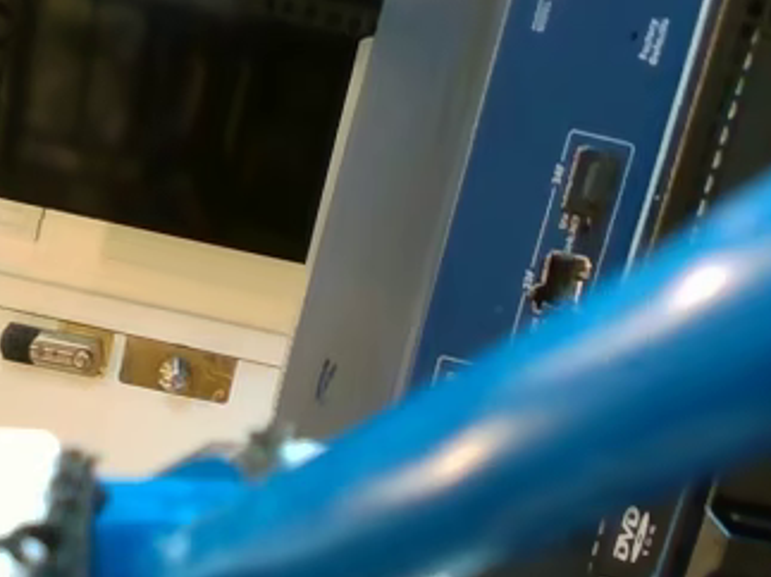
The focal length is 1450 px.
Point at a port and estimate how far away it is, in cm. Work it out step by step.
Location: (590, 194)
Opposite edges: (582, 229), (602, 150)
Size in the image = sqrt((602 - 582)**2 + (229 - 150)**2) = 81 px
Actual size ~ 1.8 cm
Distance = focal length * actual size / size in the image = 1450 * 1.8 / 81 = 32.2 cm
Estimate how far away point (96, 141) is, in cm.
271.6
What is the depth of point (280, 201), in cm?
275.1
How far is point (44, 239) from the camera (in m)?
2.835
